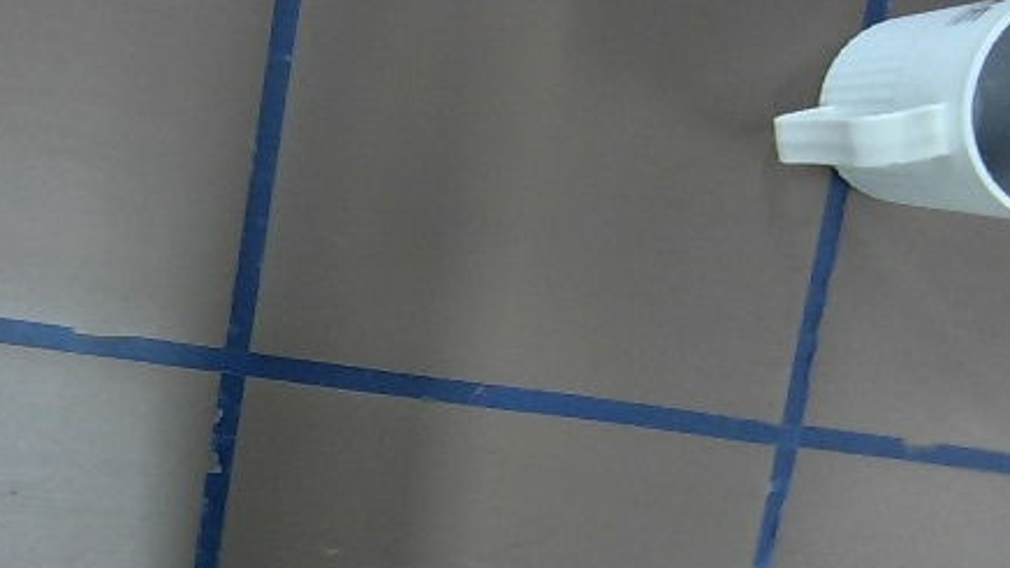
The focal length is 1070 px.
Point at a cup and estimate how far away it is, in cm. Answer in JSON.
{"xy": [962, 107], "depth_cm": 35.4}
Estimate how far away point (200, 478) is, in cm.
43.6
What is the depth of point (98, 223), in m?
0.418
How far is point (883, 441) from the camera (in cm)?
47.2
